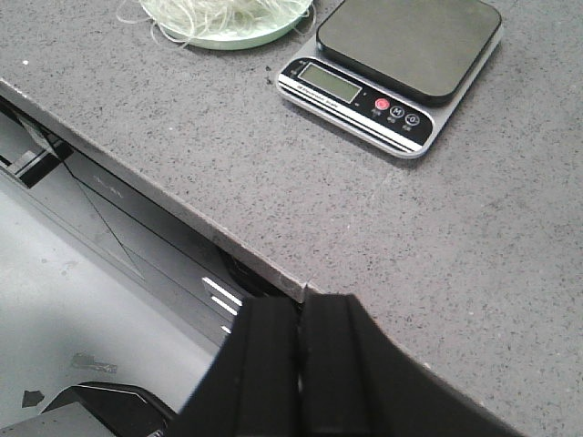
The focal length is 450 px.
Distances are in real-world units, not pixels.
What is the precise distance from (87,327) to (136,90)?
3.101 ft

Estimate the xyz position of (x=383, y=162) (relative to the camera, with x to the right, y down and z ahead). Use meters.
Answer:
(0.080, -0.038, 0.379)

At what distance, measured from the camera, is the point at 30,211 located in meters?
1.328

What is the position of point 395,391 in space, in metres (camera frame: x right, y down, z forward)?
(0.017, 0.030, 0.074)

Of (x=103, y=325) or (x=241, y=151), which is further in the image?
(x=103, y=325)

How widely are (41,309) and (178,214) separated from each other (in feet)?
3.369

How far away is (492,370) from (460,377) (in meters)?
0.022

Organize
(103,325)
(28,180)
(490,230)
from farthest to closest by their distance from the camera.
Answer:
1. (103,325)
2. (28,180)
3. (490,230)

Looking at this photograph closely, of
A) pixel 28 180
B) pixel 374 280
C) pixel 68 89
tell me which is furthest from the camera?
pixel 28 180

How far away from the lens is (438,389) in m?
0.075

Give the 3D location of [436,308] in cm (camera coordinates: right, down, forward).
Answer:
(10.5, 7.1, 32.0)

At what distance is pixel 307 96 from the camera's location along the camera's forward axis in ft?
1.269

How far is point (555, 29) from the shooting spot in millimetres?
468

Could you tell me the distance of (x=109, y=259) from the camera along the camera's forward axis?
1.155 metres

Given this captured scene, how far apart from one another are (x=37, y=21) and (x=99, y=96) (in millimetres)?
127

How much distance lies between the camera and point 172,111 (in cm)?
40.0

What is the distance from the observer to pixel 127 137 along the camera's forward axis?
38.5 centimetres

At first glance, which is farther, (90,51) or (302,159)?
(90,51)

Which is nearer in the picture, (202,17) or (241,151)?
(241,151)

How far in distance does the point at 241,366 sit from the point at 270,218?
26.9cm

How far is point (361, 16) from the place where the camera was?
415mm

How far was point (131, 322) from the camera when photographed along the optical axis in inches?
46.29

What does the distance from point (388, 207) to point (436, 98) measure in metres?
0.100
